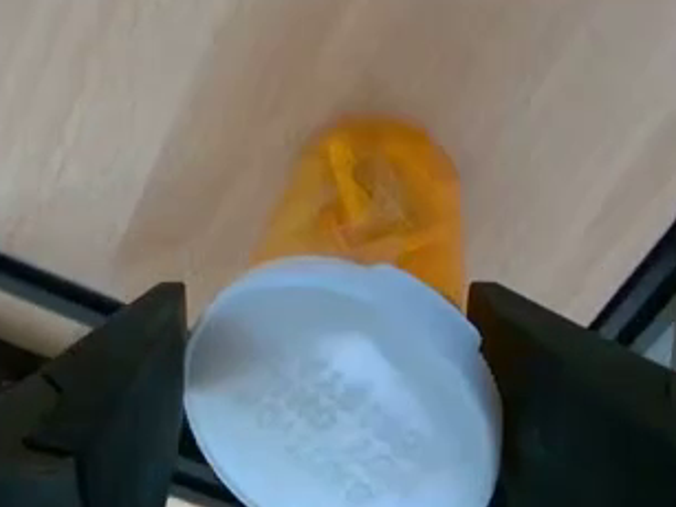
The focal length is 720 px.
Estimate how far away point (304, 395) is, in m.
0.095
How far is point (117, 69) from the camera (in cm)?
15.4
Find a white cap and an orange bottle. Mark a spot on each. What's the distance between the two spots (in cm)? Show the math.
White cap: pixel (344, 413), depth ~ 9.4 cm
Orange bottle: pixel (368, 208), depth ~ 13.2 cm
Difference in the image plane ~ 2.8 cm
Depth difference = 13.2 - 9.4 = 3.8 cm
Distance = sqrt(difference in the image plane**2 + depth difference**2) = sqrt(2.8**2 + 3.8**2) = 4.7 cm
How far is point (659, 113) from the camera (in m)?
0.151
